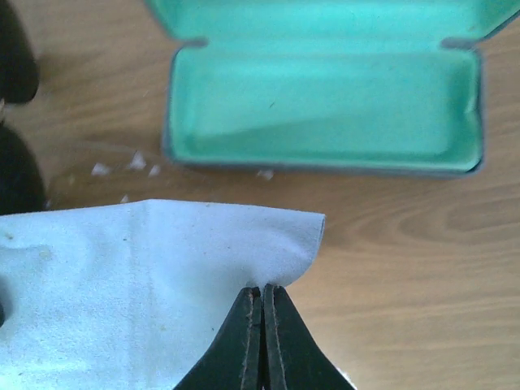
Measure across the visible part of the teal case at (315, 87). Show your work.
Actual size ≈ 16.2 cm
Opposite edges: (170, 87), (482, 87)
Apparent size = 482 - 170 = 312 px
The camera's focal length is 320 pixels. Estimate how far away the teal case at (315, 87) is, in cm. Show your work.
Depth = focal length · actual size / apparent size = 320 · 16.2 / 312 = 16.6 cm
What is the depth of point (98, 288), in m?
0.10
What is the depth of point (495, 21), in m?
0.14
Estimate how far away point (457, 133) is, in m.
0.16
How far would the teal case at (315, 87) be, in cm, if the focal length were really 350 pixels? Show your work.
Depth = focal length · actual size / apparent size = 350 · 16.2 / 312 = 18.2 cm
